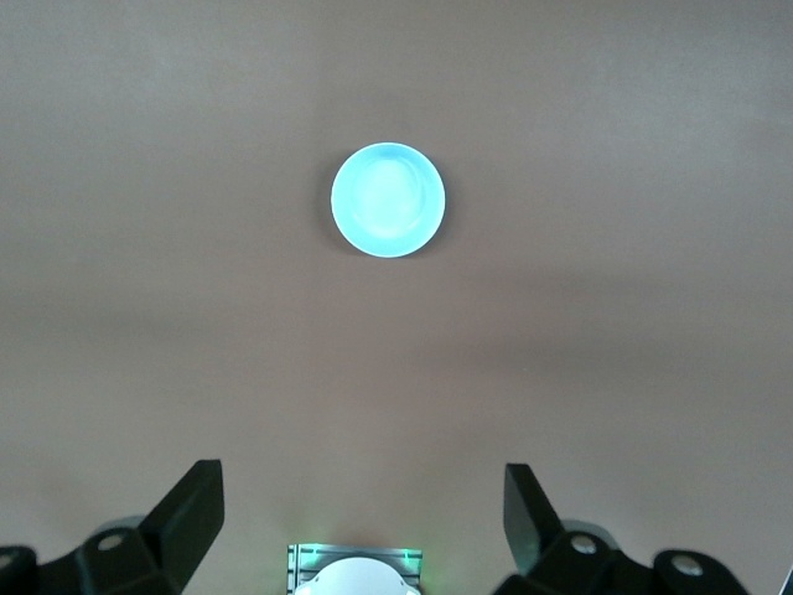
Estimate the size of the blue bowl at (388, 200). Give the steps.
Real size ~ 12.4 cm
Opposite edges: (347, 159), (428, 241)
Size in pixels = sqrt((428 - 347)**2 + (241 - 159)**2) = 115 px
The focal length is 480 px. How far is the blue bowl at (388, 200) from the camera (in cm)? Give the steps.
Distance from the camera = focal length * real size / size in pixels = 480 * 12.4 / 115 = 51.8 cm
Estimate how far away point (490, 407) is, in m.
0.63
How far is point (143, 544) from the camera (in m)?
0.11
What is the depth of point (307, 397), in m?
0.62
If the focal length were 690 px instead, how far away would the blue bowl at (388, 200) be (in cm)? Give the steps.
Distance from the camera = focal length * real size / size in pixels = 690 * 12.4 / 115 = 74.4 cm
